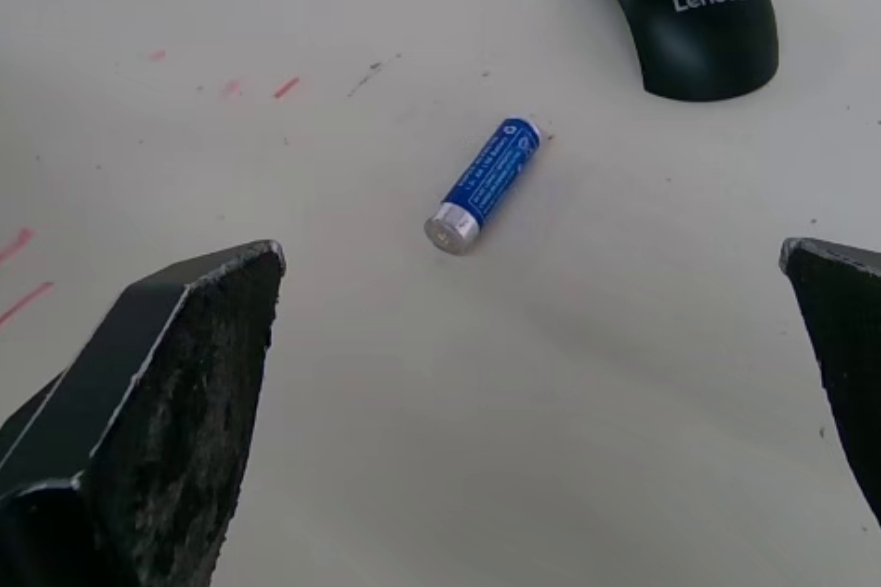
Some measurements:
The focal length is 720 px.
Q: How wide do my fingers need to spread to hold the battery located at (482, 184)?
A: 0.5 inches
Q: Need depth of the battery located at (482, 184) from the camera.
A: 8.4 inches
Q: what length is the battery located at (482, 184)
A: 1.9 inches
